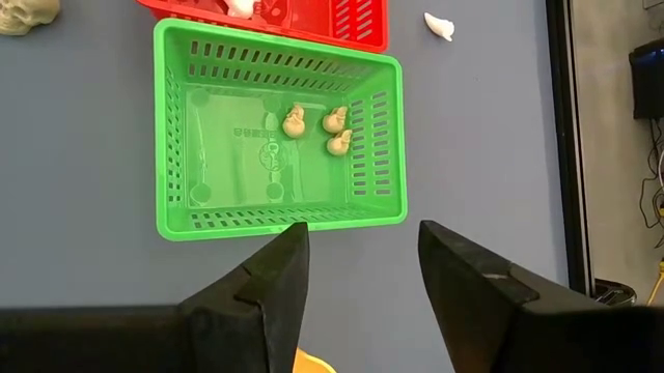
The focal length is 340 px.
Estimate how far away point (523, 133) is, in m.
0.373
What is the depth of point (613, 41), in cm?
211.3
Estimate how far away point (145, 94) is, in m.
0.214
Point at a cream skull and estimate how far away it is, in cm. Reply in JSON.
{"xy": [17, 21], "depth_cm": 18.0}
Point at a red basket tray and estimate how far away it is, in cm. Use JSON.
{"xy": [344, 24], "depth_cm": 25.7}
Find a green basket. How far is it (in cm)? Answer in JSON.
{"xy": [247, 180], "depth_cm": 23.8}
